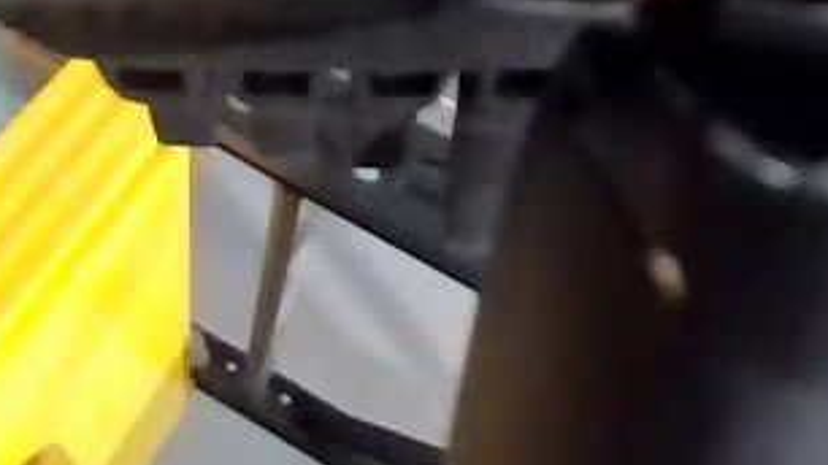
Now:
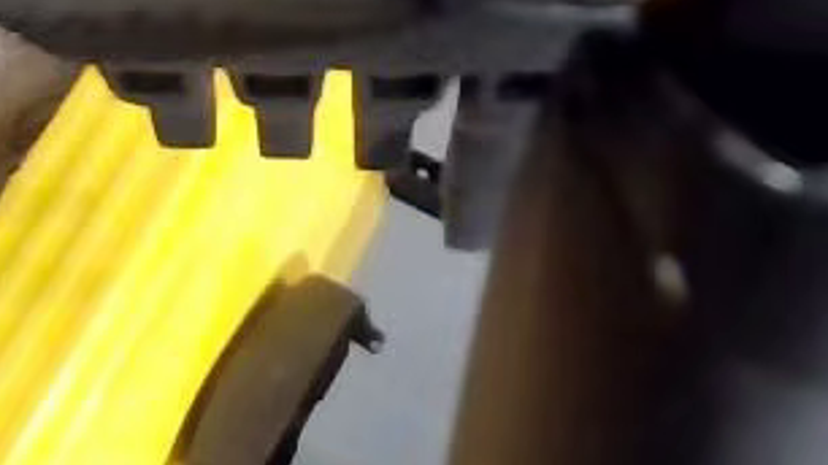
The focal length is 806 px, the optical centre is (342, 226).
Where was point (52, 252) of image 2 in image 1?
out of view
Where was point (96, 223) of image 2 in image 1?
out of view
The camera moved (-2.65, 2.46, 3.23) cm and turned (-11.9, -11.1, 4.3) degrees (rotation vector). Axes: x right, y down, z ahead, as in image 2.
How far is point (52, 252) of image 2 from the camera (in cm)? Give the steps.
Same point in image 1: out of view, so can't triangulate
Depth ~ 23.1 cm
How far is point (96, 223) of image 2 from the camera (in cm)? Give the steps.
Same point in image 1: out of view, so can't triangulate
Depth ~ 23.1 cm
